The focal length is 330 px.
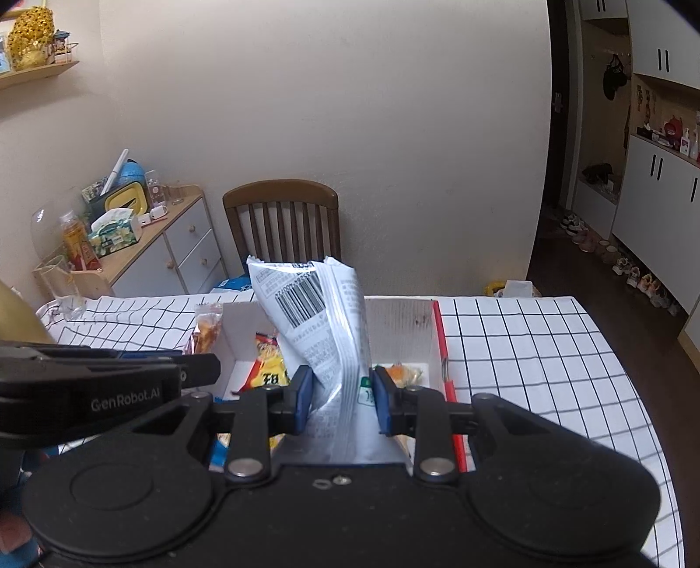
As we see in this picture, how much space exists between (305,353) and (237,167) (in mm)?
1094

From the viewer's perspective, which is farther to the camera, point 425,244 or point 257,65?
point 425,244

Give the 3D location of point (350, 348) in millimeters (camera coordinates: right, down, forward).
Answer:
(3, 20, 130)

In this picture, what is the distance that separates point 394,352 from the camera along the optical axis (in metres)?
0.411

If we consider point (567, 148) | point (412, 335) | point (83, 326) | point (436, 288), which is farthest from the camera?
point (567, 148)

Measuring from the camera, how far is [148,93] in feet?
2.814

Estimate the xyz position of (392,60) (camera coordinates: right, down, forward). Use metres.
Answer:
(0.154, -0.735, 0.804)

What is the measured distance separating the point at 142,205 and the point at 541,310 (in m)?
1.168

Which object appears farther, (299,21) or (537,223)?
(537,223)

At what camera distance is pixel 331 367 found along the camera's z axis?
0.440 ft

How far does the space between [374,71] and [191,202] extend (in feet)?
2.484

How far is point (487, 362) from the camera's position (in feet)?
1.342

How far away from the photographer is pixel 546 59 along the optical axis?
70.5 centimetres

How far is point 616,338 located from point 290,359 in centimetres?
189.3

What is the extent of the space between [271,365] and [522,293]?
1.113m

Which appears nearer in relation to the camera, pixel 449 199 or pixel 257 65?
pixel 257 65

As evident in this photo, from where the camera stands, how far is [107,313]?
1.885ft

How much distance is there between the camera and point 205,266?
113.4 centimetres

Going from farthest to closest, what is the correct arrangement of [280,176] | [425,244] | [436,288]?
1. [436,288]
2. [425,244]
3. [280,176]

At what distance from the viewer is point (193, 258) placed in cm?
105.1

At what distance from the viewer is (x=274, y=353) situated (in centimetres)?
36.9

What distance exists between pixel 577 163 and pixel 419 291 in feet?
7.271

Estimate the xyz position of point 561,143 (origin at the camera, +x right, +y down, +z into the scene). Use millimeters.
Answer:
(1936, -1371, 2171)
